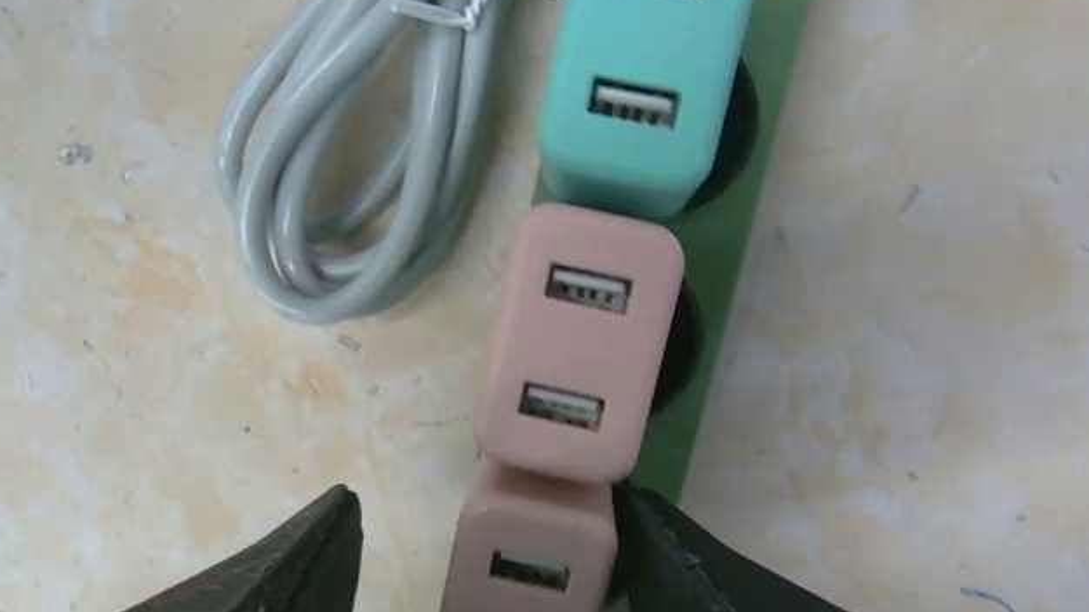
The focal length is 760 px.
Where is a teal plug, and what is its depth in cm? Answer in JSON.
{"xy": [651, 37], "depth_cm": 10.4}
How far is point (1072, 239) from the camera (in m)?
0.174
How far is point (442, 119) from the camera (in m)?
0.167
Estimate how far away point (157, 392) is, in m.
0.199
